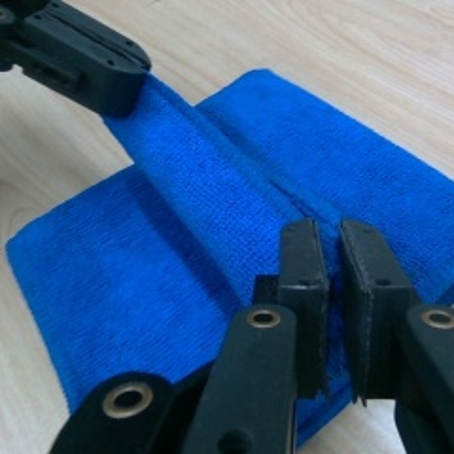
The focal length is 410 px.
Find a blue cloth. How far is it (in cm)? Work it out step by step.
Location: (139, 260)
Edge pixels: (14, 271), (415, 158)
Span in pixels = √((415 − 14)² + (271 − 158)²) = 417 px
Real span ≈ 17.0 cm
Distance from the camera = focal length × real span / span in pixels = 410 × 17.0 / 417 = 16.7 cm
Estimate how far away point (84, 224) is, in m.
0.18
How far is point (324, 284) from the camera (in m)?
0.08
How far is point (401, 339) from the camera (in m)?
0.07
